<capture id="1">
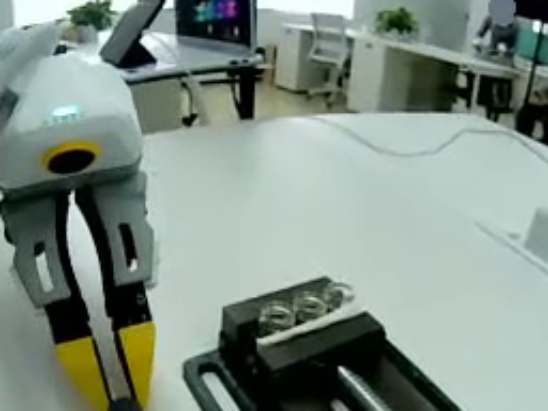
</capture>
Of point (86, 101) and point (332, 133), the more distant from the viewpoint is point (332, 133).
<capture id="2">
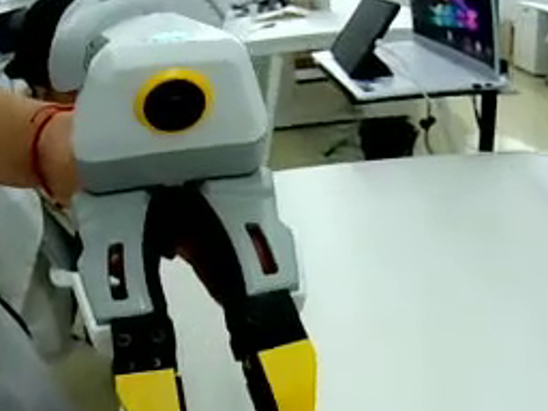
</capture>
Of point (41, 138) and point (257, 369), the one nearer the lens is point (257, 369).
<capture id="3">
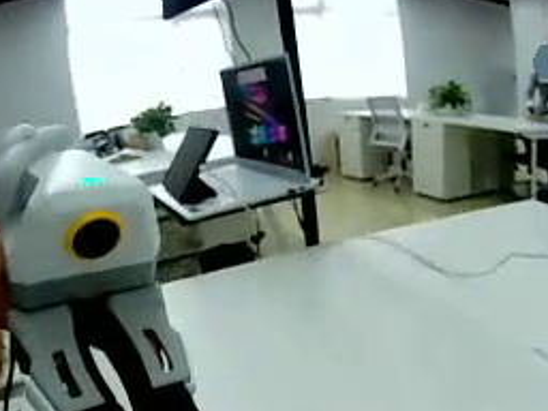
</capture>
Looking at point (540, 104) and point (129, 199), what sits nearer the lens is point (129, 199).
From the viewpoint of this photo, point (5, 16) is 348.2 centimeters away.
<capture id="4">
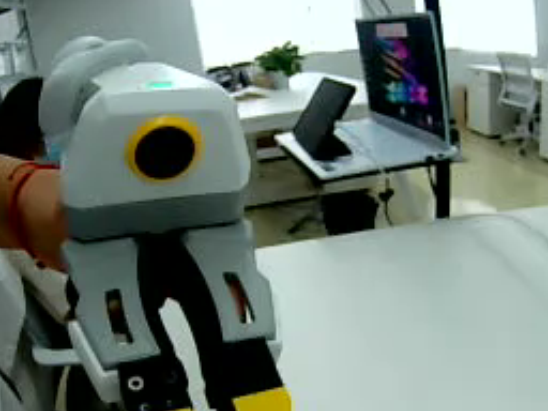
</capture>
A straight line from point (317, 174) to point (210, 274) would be 54.8 centimeters long.
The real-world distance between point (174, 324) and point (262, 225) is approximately 221.8 centimeters.
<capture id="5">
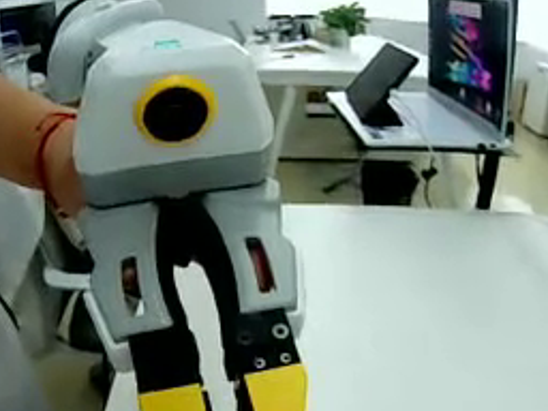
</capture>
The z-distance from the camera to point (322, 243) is 58.6 centimeters.
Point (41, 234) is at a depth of 81.9 centimeters.
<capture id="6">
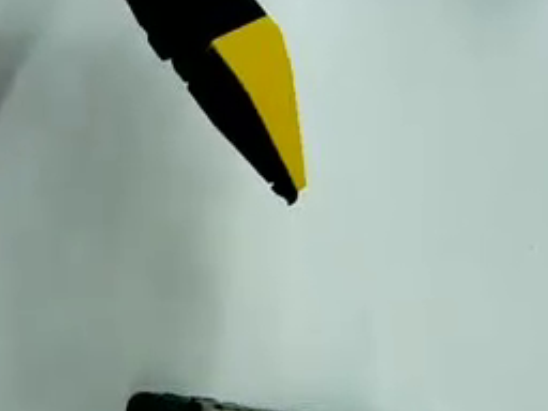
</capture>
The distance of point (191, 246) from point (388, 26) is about 20.7 centimeters.
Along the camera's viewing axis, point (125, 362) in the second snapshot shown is 13.9 centimeters out.
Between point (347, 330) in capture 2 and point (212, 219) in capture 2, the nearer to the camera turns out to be point (212, 219) in capture 2.
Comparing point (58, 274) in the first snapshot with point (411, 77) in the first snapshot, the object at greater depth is point (411, 77) in the first snapshot.
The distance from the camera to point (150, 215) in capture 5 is 17.5 centimeters.
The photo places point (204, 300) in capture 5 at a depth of 47.9 centimeters.
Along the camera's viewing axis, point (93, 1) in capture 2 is 16.7 centimeters out.
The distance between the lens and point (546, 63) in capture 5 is 368.2 centimeters.
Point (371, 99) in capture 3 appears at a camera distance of 402.4 centimeters.
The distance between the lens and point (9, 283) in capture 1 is 33.3 centimeters.
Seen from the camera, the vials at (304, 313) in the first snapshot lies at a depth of 25.3 centimeters.
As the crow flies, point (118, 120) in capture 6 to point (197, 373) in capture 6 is 13.2 centimeters.
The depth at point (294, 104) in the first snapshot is 389.4 centimeters.
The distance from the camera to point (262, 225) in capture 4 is 275.6 centimeters.
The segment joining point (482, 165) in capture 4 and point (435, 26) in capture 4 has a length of 279.2 centimeters.
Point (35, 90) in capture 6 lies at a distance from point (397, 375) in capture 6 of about 23.8 centimeters.
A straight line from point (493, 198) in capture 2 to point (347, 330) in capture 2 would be 30.4 centimeters long.
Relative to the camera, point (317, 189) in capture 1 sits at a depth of 53.7 centimeters.
